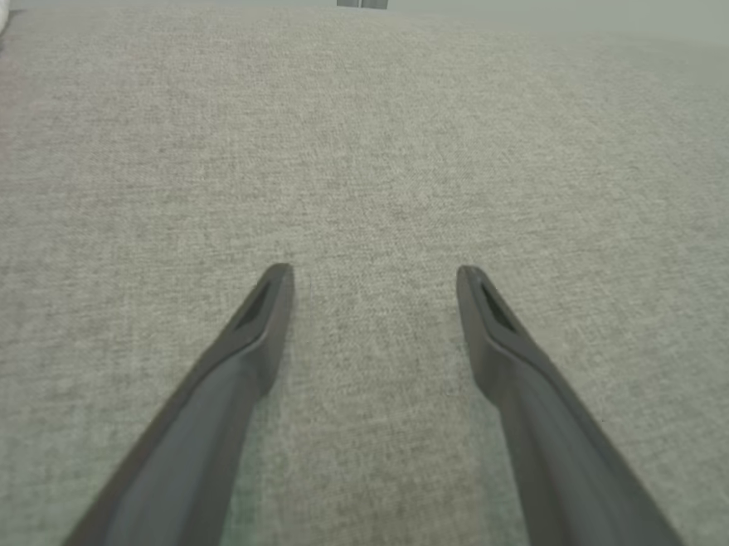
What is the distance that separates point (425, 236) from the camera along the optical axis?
0.13m

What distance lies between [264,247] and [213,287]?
0.02 metres

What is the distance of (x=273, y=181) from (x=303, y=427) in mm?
80

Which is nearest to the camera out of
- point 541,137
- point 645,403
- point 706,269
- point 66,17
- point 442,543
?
point 442,543

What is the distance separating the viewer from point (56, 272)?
0.338ft

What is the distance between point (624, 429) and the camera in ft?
0.33

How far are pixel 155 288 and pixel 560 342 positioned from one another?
0.11 metres

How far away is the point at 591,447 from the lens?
61mm

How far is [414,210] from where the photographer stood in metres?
0.13

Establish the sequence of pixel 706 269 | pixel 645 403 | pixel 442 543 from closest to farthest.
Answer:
pixel 442 543 < pixel 645 403 < pixel 706 269

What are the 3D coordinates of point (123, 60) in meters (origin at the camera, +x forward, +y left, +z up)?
(0.175, 0.108, 0.096)

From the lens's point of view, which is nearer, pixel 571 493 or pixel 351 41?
pixel 571 493

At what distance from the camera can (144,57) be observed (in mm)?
180

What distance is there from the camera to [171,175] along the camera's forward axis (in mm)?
130

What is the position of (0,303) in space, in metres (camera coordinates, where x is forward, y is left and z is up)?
(0.096, 0.089, -0.008)

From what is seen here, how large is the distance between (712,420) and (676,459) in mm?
18

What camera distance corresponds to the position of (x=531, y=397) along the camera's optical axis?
2.74 inches

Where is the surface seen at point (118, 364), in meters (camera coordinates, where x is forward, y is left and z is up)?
(0.092, 0.056, -0.021)

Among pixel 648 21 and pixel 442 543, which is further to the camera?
pixel 648 21

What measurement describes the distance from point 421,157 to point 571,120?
8.9 centimetres

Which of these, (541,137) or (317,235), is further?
(541,137)

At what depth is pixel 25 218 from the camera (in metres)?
0.11

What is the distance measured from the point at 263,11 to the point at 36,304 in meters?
0.22
